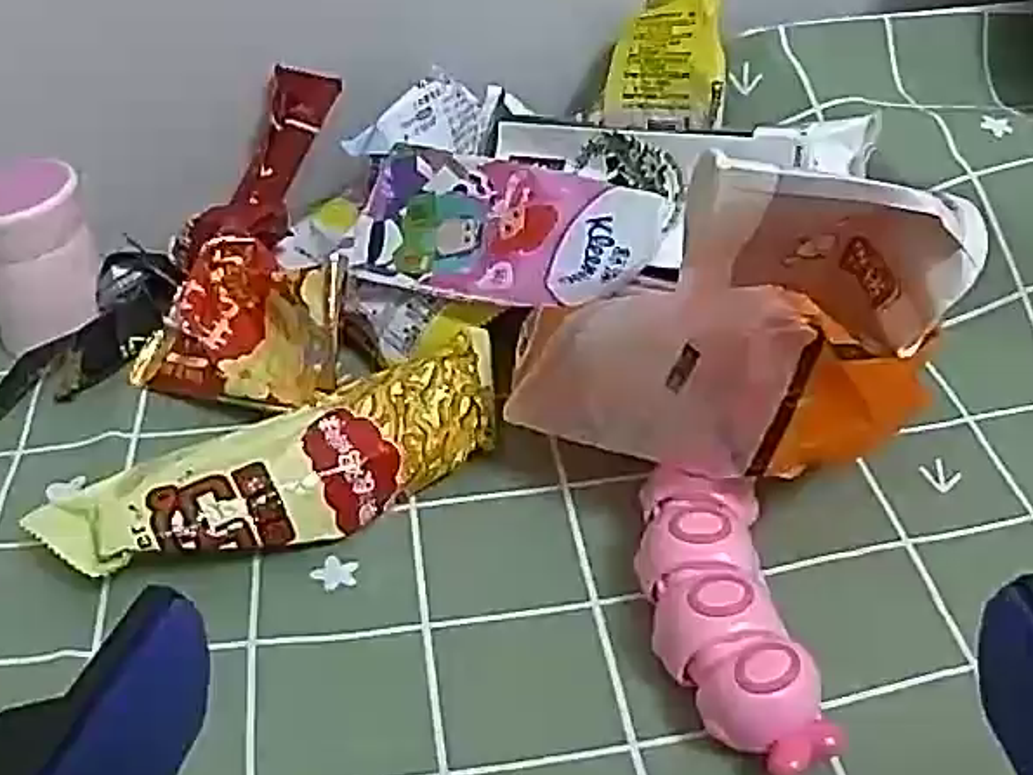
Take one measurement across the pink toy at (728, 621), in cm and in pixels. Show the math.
Actual size ≈ 3.2 cm
Edge pixels: (653, 649), (772, 605)
Apparent size = √((772 − 653)² + (649 − 605)²) = 127 px
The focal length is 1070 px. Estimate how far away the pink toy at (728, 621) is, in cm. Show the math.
Depth = focal length × actual size / apparent size = 1070 × 3.2 / 127 = 27.0 cm
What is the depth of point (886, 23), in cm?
43.3
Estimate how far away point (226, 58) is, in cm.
42.0
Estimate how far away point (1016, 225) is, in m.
0.381
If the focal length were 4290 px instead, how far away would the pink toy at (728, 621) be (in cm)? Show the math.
Depth = focal length × actual size / apparent size = 4290 × 3.2 / 127 = 108.1 cm
